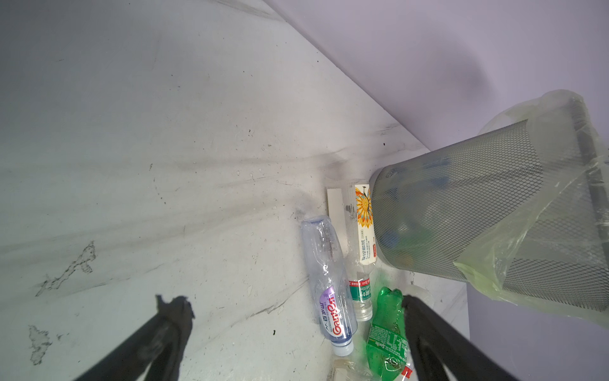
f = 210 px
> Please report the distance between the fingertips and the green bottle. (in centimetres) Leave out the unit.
34.4
